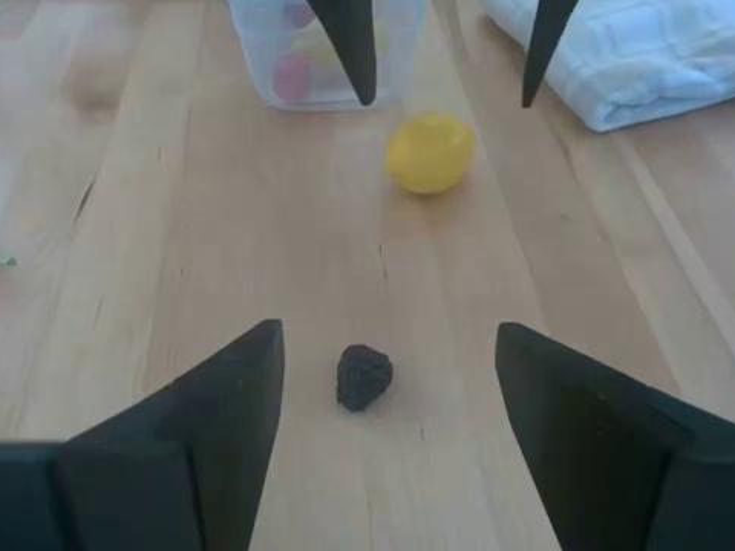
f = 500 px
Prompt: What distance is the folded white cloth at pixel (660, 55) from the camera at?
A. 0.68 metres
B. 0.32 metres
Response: B

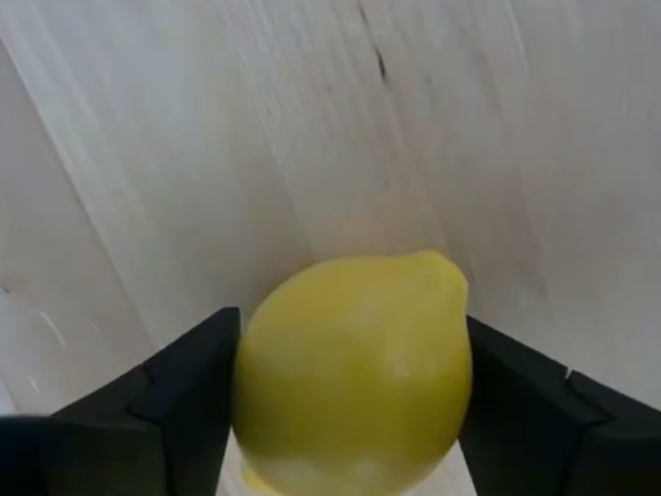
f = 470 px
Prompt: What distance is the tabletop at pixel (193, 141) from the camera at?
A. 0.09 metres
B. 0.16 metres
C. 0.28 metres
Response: A

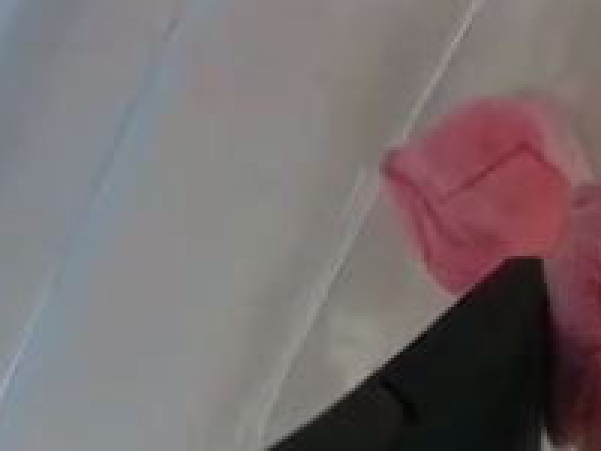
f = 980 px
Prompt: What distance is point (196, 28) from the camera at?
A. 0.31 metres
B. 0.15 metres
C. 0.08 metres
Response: B

